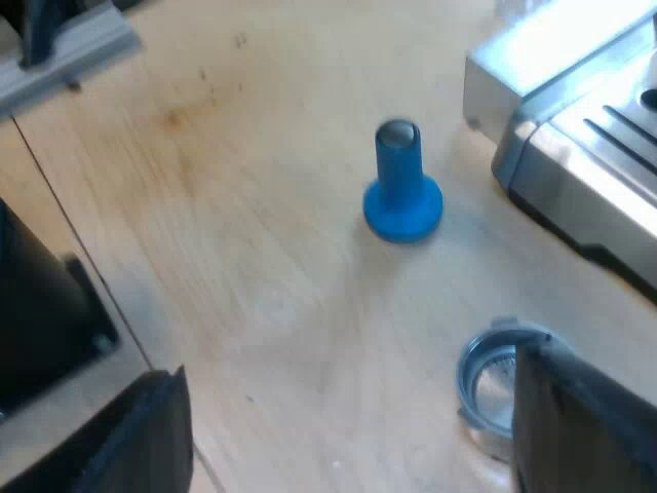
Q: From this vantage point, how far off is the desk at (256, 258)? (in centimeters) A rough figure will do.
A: About 40 centimeters from the camera.
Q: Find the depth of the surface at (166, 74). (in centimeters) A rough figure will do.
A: About 51 centimeters.
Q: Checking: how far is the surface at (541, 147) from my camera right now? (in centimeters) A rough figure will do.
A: Maybe 35 centimeters.
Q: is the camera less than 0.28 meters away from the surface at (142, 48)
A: no
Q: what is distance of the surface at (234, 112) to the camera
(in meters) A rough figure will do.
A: The camera is 0.47 meters from the surface at (234, 112).
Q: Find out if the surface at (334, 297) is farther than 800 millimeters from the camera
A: no
